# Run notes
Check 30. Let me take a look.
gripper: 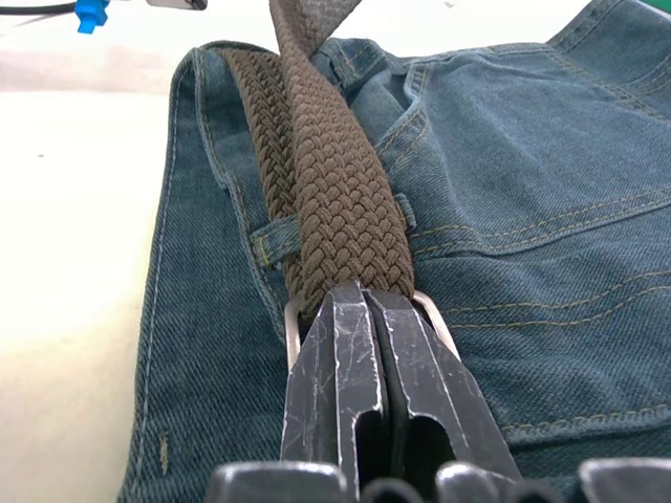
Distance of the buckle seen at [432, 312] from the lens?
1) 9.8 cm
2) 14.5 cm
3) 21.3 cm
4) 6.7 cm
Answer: 1
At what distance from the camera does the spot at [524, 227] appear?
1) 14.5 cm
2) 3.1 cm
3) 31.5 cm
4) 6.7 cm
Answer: 1
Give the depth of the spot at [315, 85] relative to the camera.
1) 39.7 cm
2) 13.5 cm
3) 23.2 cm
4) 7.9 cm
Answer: 2
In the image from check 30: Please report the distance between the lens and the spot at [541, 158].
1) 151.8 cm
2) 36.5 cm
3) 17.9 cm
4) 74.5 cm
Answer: 3
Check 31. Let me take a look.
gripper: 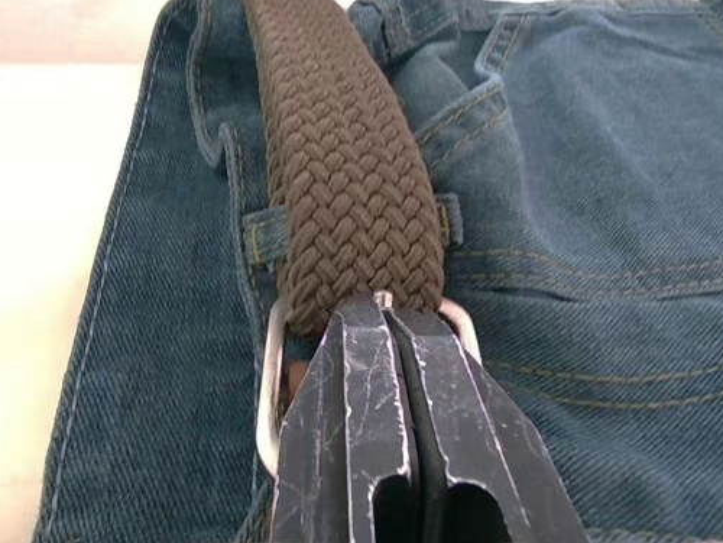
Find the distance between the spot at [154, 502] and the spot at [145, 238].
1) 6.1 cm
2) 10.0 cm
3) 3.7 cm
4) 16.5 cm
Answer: 1
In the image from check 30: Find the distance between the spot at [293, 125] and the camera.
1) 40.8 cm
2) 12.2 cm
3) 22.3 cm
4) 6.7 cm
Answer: 2
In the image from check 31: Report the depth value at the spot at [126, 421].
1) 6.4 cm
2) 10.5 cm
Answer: 2
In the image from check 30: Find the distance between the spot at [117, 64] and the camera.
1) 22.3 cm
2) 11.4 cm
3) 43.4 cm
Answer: 1
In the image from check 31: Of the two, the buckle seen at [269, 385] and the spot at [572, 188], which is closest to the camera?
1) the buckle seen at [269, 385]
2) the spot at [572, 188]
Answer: 1
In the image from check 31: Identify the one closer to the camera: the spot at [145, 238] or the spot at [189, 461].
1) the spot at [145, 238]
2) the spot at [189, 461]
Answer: 2
